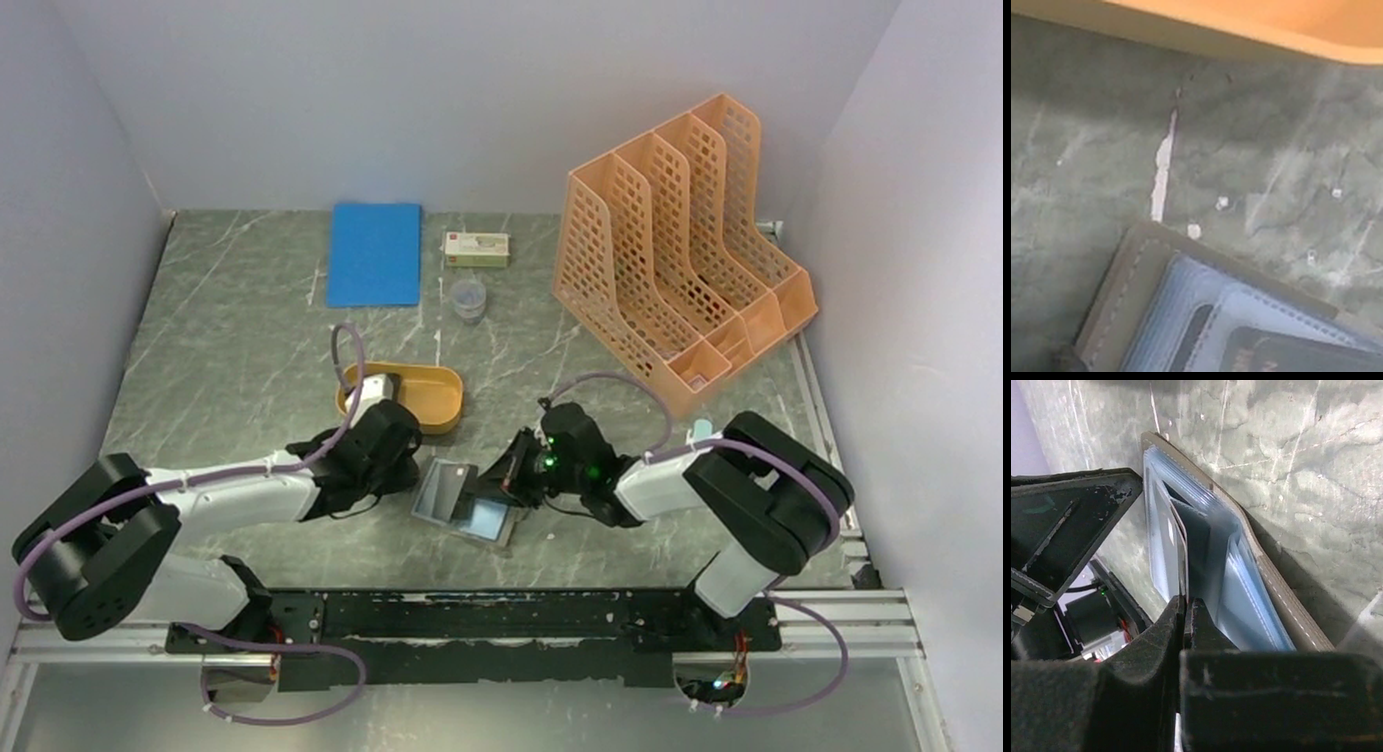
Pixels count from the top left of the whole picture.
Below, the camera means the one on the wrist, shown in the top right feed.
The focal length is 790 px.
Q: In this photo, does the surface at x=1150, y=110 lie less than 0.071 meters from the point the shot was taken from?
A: No.
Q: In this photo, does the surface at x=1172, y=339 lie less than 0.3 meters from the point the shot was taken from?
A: Yes.
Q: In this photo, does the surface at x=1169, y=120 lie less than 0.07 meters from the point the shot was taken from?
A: No.
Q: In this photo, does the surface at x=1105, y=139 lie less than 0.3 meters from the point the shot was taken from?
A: Yes.
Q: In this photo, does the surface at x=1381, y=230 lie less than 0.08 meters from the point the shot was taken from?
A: No.
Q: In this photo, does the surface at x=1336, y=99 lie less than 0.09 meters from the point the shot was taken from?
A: No.
